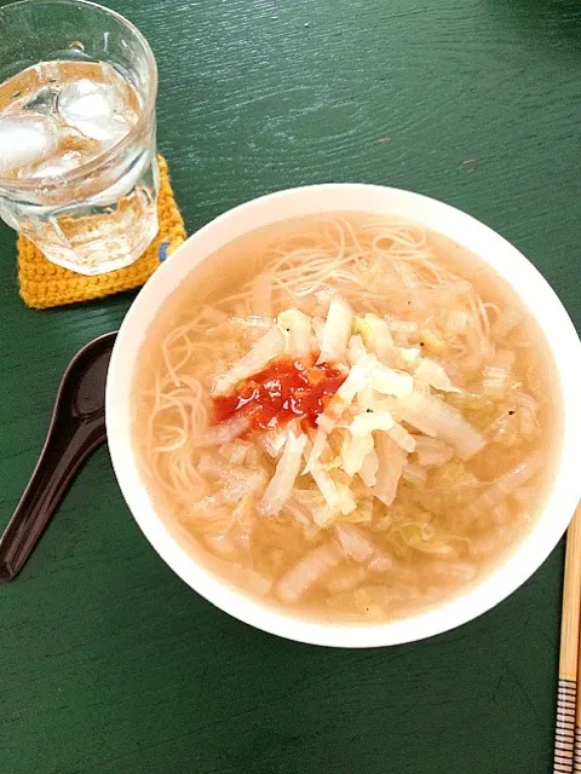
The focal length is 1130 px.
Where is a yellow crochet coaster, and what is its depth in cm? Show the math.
Location: (87, 288)
Endpoints: (22, 298), (183, 223)
Size in pixels = √((183 − 22)² + (298 − 223)²) = 178 px
Physical size ≈ 8.2 cm
Depth = focal length × physical size ÷ size in pixels = 1130 × 8.2 ÷ 178 = 52.1 cm
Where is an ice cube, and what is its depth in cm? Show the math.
Location: (93, 110)
Endpoints: (63, 88), (126, 133)
Size in pixels = √((126 − 63)² + (133 − 88)²) = 77 px
Physical size ≈ 3.5 cm
Depth = focal length × physical size ÷ size in pixels = 1130 × 3.5 ÷ 77 = 51.4 cm
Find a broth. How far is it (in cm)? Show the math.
Location: (412, 449)
Endpoints: (139, 373), (553, 463)
Size in pixels = √((553 − 139)² + (463 − 373)²) = 424 px
Physical size ≈ 17.6 cm
Depth = focal length × physical size ÷ size in pixels = 1130 × 17.6 ÷ 424 = 46.9 cm
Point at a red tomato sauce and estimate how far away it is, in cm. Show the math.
Location: (282, 396)
Endpoints: (214, 413), (344, 379)
Size in pixels = √((344 − 214)² + (413 − 379)²) = 134 px
Physical size ≈ 5.5 cm
Depth = focal length × physical size ÷ size in pixels = 1130 × 5.5 ÷ 134 = 46.4 cm
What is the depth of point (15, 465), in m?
0.494
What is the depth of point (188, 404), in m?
0.482
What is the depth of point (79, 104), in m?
0.510
